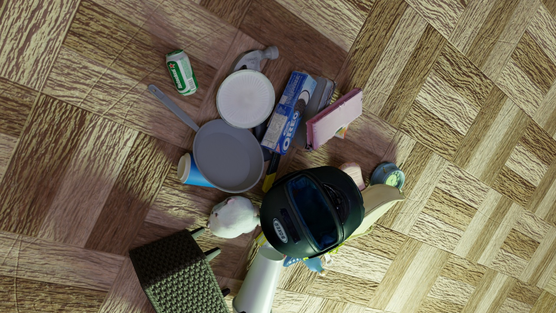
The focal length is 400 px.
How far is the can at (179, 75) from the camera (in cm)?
94.7
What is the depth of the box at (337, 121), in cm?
112.5
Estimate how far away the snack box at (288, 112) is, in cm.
108.8
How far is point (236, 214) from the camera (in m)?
1.089
